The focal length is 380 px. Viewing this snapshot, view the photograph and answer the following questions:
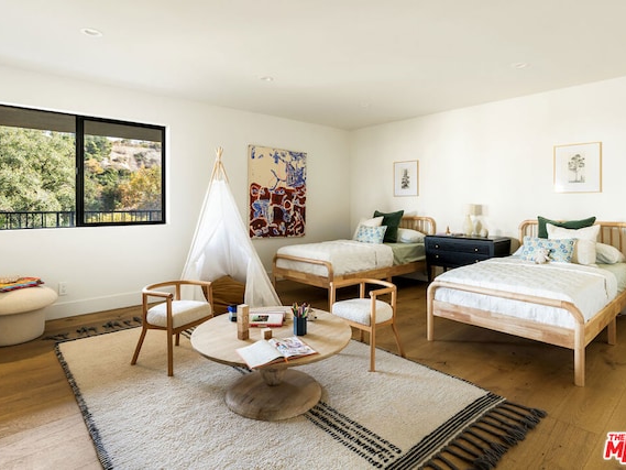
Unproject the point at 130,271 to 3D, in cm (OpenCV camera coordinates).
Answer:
(-225, 45, 462)

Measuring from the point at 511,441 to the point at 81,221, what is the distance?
14.9ft

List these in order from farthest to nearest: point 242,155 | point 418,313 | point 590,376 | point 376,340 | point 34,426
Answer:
point 242,155, point 418,313, point 376,340, point 590,376, point 34,426

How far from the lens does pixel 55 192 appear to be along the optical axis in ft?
13.9

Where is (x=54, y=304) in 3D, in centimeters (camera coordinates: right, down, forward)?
(-283, 76, 409)

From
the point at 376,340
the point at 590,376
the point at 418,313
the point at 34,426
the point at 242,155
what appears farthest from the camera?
the point at 242,155

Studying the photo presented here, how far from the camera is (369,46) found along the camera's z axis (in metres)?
3.35

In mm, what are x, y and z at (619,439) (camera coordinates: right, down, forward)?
(1644, 1097, 2069)

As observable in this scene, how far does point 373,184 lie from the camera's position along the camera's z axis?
6732 mm

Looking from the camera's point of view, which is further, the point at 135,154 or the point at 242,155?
the point at 242,155

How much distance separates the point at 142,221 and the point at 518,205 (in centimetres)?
491

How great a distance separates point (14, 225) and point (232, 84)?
2815mm

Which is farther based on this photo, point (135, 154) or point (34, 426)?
point (135, 154)

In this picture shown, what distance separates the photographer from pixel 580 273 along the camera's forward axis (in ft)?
11.3

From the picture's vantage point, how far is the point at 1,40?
3139 millimetres

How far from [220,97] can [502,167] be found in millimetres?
3879

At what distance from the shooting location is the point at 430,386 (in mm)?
2613

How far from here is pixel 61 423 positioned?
2.19m

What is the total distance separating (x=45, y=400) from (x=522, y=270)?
3.95m

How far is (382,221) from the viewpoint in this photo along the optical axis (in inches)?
237

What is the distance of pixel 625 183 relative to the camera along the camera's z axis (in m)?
4.28

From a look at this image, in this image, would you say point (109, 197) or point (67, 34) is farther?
point (109, 197)

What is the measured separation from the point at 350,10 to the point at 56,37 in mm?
2437
